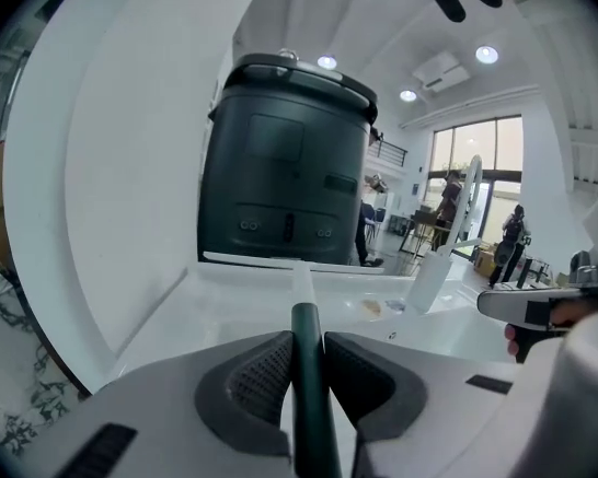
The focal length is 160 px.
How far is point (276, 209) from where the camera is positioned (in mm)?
465

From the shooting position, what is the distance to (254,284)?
10.60 inches

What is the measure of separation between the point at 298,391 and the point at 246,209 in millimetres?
438

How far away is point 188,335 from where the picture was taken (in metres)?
0.147

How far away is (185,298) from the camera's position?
197 mm

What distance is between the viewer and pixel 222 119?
1.300 feet

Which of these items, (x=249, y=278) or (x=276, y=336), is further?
(x=249, y=278)

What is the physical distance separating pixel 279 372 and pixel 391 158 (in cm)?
674.3

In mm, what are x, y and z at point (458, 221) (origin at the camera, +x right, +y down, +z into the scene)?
(292, -38, 232)

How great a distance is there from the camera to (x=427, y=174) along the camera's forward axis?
461.1 cm

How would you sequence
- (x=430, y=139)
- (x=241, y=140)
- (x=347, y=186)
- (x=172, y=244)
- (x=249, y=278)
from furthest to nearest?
(x=430, y=139)
(x=347, y=186)
(x=241, y=140)
(x=249, y=278)
(x=172, y=244)

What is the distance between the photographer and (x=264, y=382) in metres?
0.067

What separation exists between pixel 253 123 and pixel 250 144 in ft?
0.205

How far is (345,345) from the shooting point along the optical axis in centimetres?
8.1

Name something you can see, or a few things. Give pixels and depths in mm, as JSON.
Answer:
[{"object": "green handle", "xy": [312, 401], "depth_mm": 71}, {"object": "big black bin", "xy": [282, 159], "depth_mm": 432}]

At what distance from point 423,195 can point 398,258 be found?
389.2cm

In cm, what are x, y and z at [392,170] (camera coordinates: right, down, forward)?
(332.1, -253.6, 527.4)
